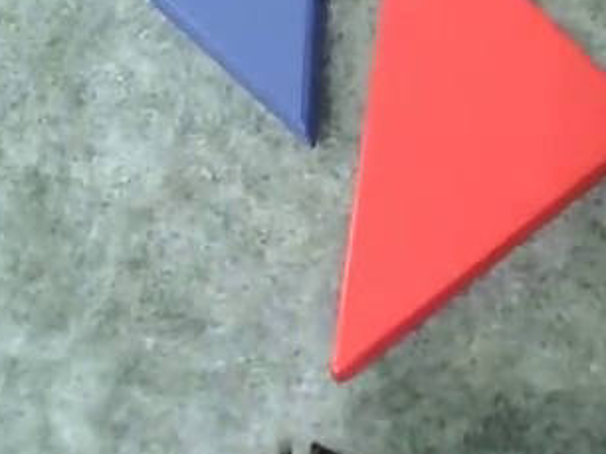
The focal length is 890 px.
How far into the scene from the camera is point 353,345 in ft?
0.48

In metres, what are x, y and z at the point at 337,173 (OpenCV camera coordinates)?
(0.006, -0.010, 0.168)

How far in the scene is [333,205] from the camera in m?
0.17

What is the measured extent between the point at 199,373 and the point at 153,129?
50 mm

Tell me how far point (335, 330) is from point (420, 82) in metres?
0.05

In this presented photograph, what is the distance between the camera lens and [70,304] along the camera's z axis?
0.17 meters

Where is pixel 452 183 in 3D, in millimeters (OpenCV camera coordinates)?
(25, -7, 152)

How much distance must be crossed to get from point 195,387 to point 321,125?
0.177ft

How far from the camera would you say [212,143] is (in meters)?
0.18

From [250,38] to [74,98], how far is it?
0.04 meters

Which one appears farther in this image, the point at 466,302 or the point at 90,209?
the point at 90,209

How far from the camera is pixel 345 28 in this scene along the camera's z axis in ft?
0.58

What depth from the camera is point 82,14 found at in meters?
0.19

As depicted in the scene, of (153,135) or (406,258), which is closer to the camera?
(406,258)

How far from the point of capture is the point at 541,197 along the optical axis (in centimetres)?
14.7

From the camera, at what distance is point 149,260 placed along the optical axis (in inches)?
6.72

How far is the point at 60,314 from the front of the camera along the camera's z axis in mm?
172

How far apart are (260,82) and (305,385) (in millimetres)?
56

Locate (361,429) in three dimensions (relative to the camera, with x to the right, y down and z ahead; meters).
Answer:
(0.010, 0.034, 0.150)

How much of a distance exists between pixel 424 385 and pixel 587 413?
27 millimetres

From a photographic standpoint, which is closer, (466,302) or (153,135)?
(466,302)
